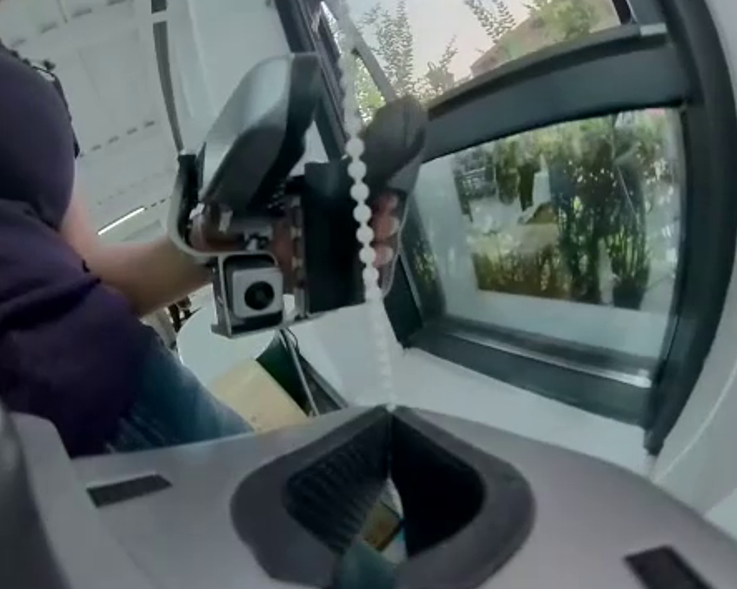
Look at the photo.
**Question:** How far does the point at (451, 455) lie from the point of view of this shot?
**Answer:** 66 millimeters

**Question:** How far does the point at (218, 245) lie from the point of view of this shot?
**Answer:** 145 millimeters

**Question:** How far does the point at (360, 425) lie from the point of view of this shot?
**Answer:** 89 millimeters

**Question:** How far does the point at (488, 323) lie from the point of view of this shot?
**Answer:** 800 millimeters

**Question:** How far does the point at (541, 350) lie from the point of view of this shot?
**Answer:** 588 millimeters

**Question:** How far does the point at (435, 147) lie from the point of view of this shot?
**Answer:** 429 millimeters

